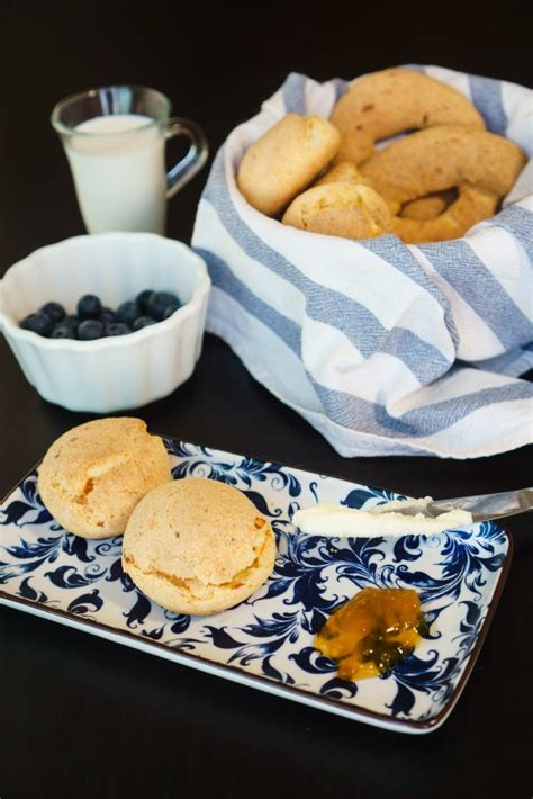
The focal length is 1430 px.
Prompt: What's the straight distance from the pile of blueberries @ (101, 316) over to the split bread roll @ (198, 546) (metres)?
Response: Somewhere around 0.190 meters.

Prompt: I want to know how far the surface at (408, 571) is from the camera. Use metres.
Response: Roughly 0.626 meters.

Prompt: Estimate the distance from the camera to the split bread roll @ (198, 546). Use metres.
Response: Looks like 0.606 meters.

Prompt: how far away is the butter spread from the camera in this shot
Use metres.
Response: 0.626 meters from the camera.

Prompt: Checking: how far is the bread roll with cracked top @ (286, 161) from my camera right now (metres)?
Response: Looks like 0.730 meters.

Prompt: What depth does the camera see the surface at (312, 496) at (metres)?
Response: The depth is 0.659 meters.

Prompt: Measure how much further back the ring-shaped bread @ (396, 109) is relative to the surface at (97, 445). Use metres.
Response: The ring-shaped bread @ (396, 109) is farther by 0.146 meters.

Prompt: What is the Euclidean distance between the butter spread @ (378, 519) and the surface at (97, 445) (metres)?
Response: About 0.133 meters apart.

